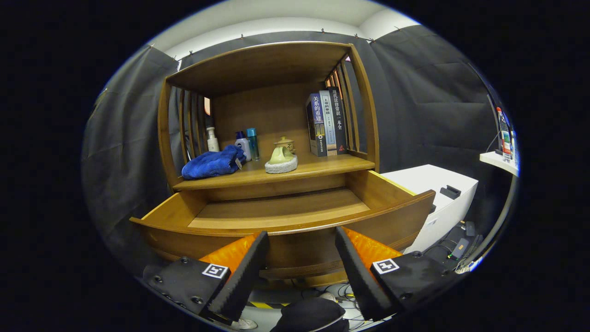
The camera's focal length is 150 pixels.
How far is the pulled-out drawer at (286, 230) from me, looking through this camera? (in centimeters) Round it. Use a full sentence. The estimated depth of the pulled-out drawer at (286, 230) from the camera is 14 centimeters.
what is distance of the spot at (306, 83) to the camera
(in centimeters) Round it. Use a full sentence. In camera coordinates, the spot at (306, 83) has a depth of 60 centimeters.
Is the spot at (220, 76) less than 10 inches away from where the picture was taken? no
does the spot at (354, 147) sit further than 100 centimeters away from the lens no
